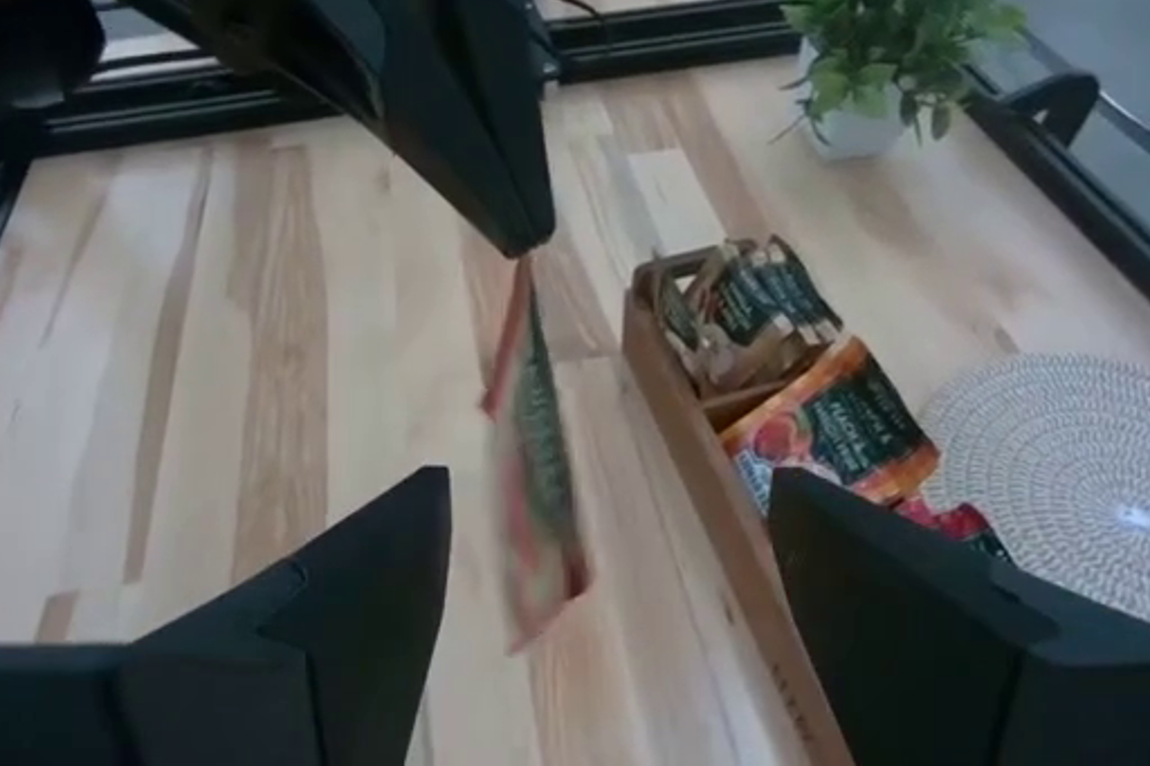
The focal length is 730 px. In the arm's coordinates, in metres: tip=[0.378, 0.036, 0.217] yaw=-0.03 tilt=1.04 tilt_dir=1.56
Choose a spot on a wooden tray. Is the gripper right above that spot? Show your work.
Wooden tray: at (690, 418)
Going straight down, the gripper lands: below the picture
Gap right in the picture ≈ 0.055 m
Gap up in the picture ≈ 0.141 m
Picture right, in the arm's axes = (cos(yaw), sin(yaw)) = (cos(-0.03), sin(-0.03)) = (1.000, -0.030)
Picture up, in the arm's axes = (-sin(yaw), cos(yaw)) = (0.030, 1.000)
Move = gap right × picture right + gap up × picture up = 0.055 × (1.000, -0.030) + 0.141 × (0.030, 1.000) = (0.059, 0.139) m
Target = tip + move = (0.378, 0.036) + (0.059, 0.139) = (0.437, 0.175) m
Length of the move = √(0.059² + 0.139²) = 0.151 m
Lined up (within 0.02 m)? 0.151 ≥ 0.02, so no
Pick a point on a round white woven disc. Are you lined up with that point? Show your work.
Round white woven disc: at (1101, 459)
Going straight down, the gripper lands: below the picture
Gap right in the picture ≈ 0.265 m
Gap up in the picture ≈ 0.139 m
Picture right, in the arm's axes = (cos(yaw), sin(yaw)) = (cos(-0.03), sin(-0.03)) = (1.000, -0.030)
Picture up, in the arm's axes = (-sin(yaw), cos(yaw)) = (0.030, 1.000)
Move = gap right × picture right + gap up × picture up = 0.265 × (1.000, -0.030) + 0.139 × (0.030, 1.000) = (0.269, 0.131) m
Target = tip + move = (0.378, 0.036) + (0.269, 0.131) = (0.647, 0.167) m
Length of the move = √(0.269² + 0.131²) = 0.299 m
Lined up (within 0.02 m)? 0.299 ≥ 0.02, so no
